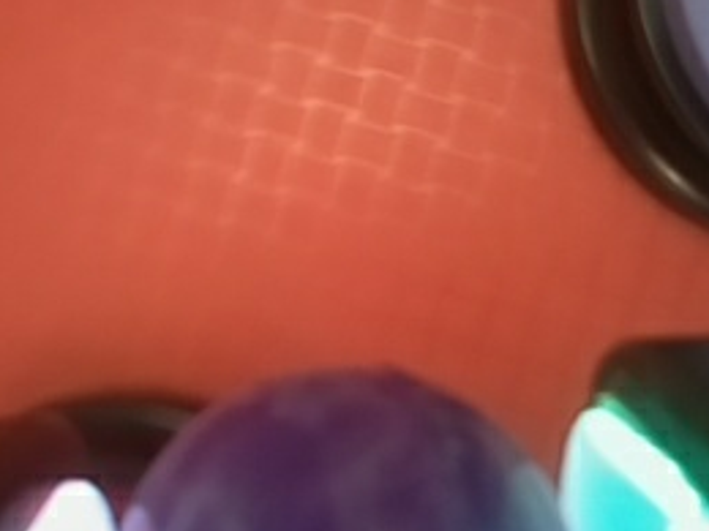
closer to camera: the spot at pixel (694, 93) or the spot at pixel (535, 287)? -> spot at pixel (694, 93)
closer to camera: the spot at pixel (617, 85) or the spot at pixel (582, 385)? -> spot at pixel (617, 85)
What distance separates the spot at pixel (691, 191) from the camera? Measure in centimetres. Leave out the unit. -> 14.8
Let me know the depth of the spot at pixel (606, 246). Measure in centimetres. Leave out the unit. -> 16.4
